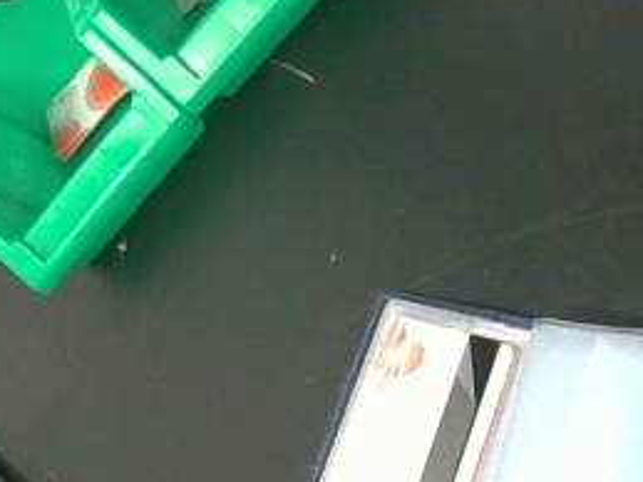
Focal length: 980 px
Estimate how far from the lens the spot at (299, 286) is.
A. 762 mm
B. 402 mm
B
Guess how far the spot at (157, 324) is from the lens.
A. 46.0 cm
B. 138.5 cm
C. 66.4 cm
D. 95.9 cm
A
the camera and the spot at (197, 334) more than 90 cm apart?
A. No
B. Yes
A
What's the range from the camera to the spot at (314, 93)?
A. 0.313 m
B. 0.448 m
B
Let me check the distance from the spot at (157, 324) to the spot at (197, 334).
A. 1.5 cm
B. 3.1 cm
B
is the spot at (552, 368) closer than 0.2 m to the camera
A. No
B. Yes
A
